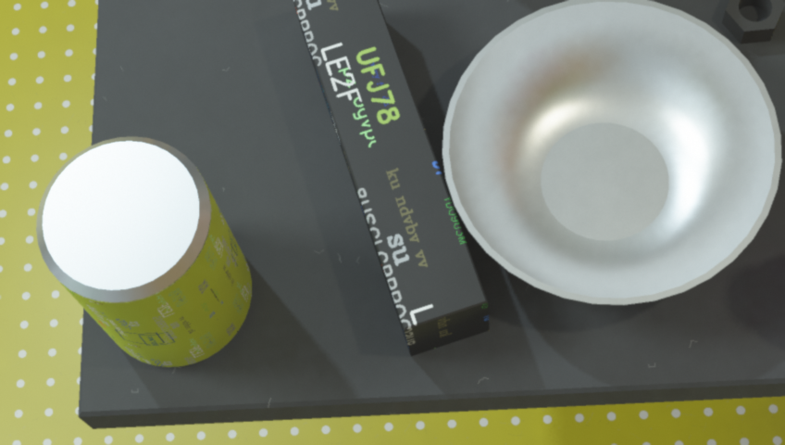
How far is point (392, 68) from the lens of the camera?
688mm

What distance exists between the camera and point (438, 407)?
2.271 feet

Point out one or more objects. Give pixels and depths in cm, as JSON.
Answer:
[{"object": "box", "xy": [394, 173], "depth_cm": 66.9}]

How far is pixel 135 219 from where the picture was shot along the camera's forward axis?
1.970 ft

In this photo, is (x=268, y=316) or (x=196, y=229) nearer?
(x=196, y=229)

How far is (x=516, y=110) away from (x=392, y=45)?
70 millimetres

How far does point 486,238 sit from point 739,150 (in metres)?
0.13

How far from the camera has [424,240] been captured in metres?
0.66

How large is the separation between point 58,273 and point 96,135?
156 millimetres

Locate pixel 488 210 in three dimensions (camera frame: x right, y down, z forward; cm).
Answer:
(4.5, -0.5, 68.5)

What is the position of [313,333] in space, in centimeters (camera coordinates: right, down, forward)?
(-3.8, 5.3, 69.2)

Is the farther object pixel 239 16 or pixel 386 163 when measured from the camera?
pixel 239 16

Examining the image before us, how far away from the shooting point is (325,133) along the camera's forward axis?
72.9 centimetres

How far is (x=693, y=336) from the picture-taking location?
677mm

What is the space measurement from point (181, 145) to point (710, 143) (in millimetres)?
262

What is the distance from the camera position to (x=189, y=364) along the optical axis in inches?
27.05

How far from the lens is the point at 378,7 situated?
70.0cm

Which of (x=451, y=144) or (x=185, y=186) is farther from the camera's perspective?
(x=451, y=144)
